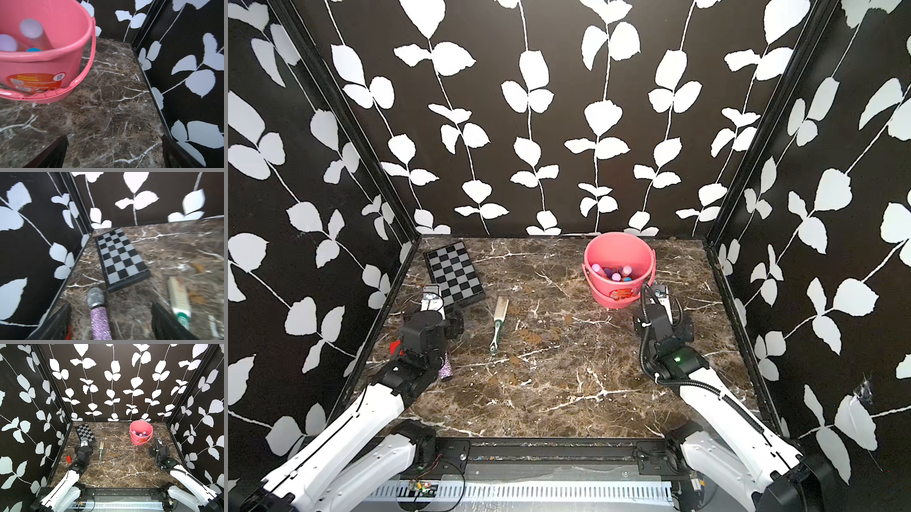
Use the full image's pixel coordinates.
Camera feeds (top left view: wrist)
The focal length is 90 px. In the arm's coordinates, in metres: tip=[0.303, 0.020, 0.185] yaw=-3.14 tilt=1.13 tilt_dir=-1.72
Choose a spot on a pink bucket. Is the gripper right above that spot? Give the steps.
Pink bucket: pixel (38, 65)
Spot straight below the gripper: (92, 152)
Offset right in the image ≈ -0.106 m
Offset up in the image ≈ 0.081 m
Image right, in the arm's axes = (cos(yaw), sin(yaw)) = (cos(-3.14), sin(-3.14)) = (-1.000, -0.002)
Image up, in the arm's axes = (-sin(yaw), cos(yaw)) = (0.002, -1.000)
Move = offset right * image right + offset up * image up = -0.106 * (-1.000, -0.002) + 0.081 * (0.002, -1.000) = (0.106, -0.081) m
Goal = tip + move = (0.303, 0.020) + (0.106, -0.081) = (0.409, -0.061) m
Length of the move = sqrt(0.106^2 + (-0.081)^2) = 0.133 m
Lined up (within 0.02 m)? 0.133 >= 0.02, so no
